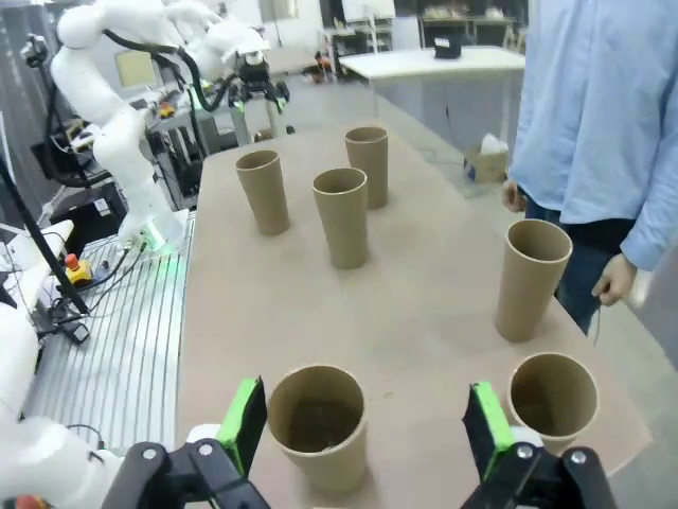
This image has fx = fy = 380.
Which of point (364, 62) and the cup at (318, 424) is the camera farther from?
point (364, 62)
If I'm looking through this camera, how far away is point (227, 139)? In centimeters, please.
355.6
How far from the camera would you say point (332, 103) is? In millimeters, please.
4955
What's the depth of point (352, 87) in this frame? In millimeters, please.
5493
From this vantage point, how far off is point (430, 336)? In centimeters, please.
52.8
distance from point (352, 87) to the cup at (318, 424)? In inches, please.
234.6
